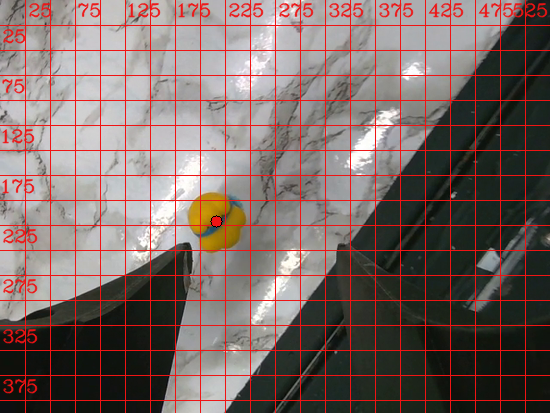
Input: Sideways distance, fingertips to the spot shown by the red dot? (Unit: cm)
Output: 2.4 to the left
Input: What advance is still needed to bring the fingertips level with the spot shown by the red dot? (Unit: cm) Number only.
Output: 2.5
